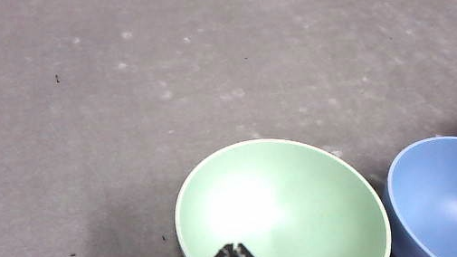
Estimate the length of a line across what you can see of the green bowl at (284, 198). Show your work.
Physical size ≈ 14.8 cm
Opposite edges: (182, 186), (388, 254)
Size in pixels = sqrt((388 - 182)^2 + (254 - 186)^2) = 217 px
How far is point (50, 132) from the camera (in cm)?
43.6
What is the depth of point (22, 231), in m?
0.353
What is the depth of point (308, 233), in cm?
35.1
